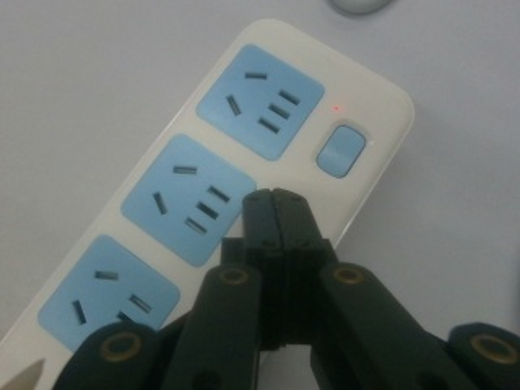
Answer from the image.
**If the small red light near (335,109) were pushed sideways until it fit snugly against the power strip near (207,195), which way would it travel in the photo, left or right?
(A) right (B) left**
B

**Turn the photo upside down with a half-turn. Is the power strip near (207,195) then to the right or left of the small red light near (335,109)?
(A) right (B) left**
A

